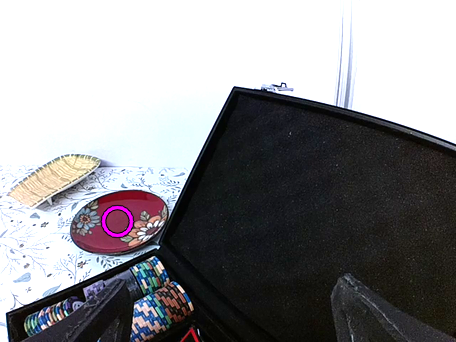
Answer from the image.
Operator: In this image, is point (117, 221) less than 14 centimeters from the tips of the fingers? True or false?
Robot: False.
